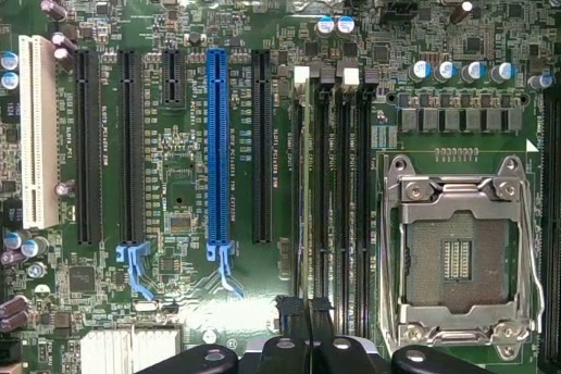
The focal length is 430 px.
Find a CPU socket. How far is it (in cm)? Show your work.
Location: (460, 285)
Edges: (460, 175), (460, 344)
Span in pixels = 344 - 175 = 169 px
Physical span ≈ 8.4 cm
Depth = focal length * physical span / span in pixels = 430 * 8.4 / 169 = 21.4 cm
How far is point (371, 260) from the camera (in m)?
0.212
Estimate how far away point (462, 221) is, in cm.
21.1
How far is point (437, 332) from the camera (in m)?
0.211
